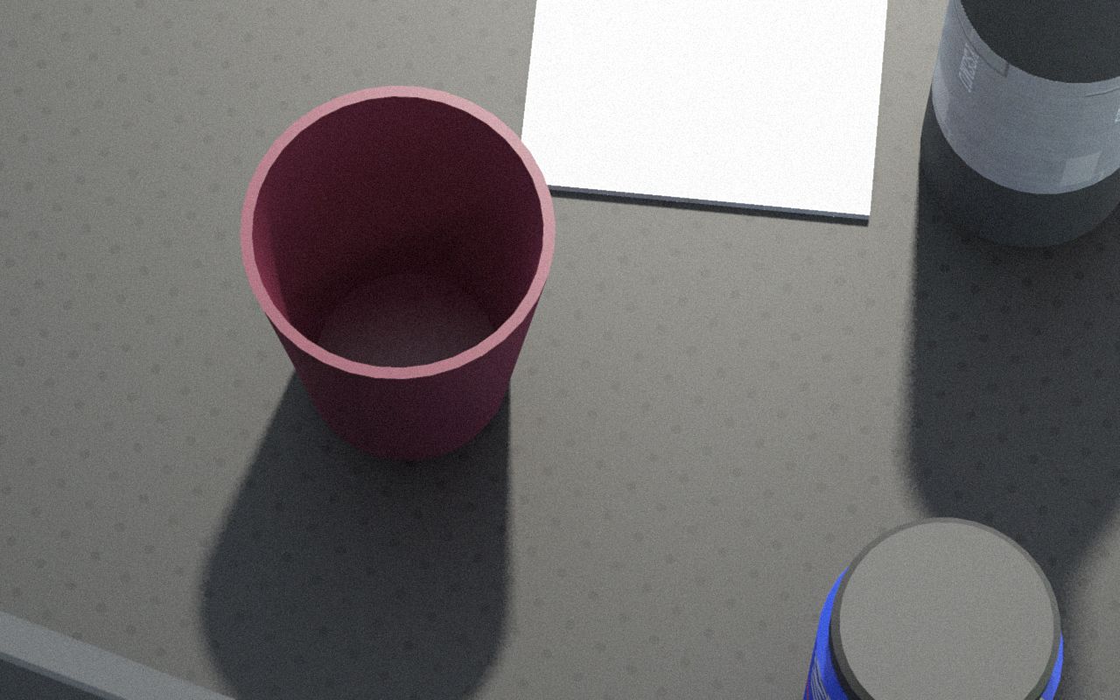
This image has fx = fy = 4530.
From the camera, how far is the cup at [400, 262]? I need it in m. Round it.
Around 1.2 metres.
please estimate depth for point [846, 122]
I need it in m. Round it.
Roughly 1.3 metres from the viewpoint.
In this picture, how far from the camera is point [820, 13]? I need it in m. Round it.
About 1.3 metres.
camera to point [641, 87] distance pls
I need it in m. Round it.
Depth: 1.3 metres.
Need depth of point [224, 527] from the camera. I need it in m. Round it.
1.2 metres or so.
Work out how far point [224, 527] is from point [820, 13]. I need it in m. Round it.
roughly 0.2 metres
